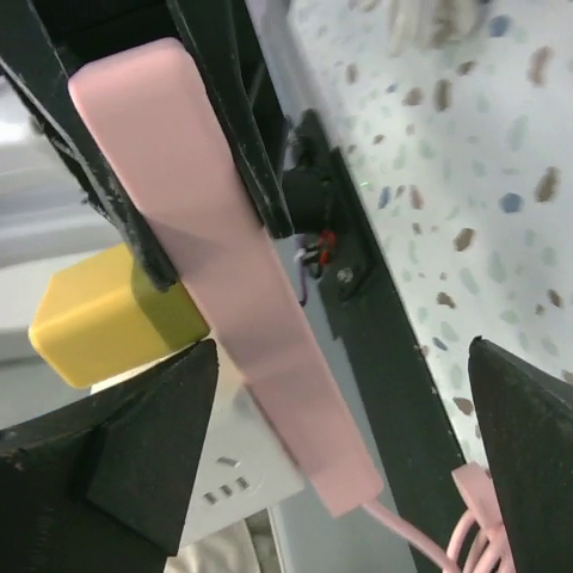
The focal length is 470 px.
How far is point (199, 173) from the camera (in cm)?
11.4
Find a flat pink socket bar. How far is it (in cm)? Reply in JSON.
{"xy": [230, 275], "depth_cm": 13.0}
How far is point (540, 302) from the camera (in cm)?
25.8
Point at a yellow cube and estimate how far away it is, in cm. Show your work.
Position in the image: (104, 315)
Edge pixels: (37, 350), (178, 283)
Apparent size = sqrt((178 - 37)^2 + (350 - 283)^2) = 156 px
Actual size: about 4.3 cm
Depth = focal length * actual size / apparent size = 470 * 4.3 / 156 = 13.0 cm
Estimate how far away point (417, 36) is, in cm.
27.1
